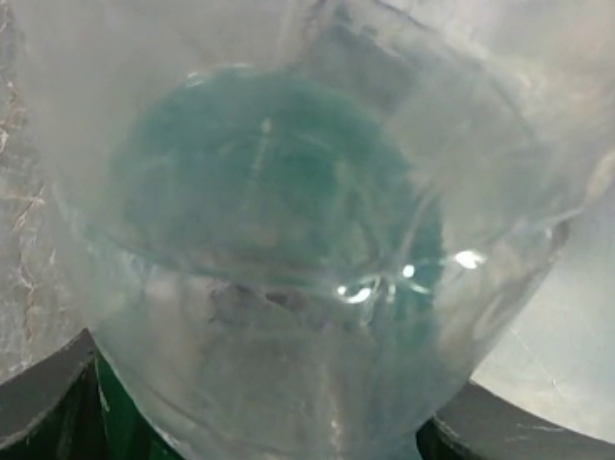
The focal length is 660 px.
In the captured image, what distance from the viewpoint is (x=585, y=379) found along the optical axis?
0.58 metres

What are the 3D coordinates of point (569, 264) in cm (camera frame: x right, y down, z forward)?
(25.7, 3.4, 66.9)

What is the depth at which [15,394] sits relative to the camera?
0.08 meters

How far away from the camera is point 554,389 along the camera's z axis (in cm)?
56.1

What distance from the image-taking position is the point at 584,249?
693 mm

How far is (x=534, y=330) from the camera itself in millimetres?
591

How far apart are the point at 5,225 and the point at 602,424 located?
1.635ft

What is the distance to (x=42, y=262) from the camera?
420 millimetres

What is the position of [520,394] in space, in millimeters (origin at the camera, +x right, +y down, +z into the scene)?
(170, 132, 540)

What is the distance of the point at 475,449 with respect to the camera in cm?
7.0

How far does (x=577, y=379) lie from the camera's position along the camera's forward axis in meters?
0.58

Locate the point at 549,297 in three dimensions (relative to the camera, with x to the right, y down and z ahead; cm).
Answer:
(22.2, 6.2, 62.5)

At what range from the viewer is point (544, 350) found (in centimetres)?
58.1
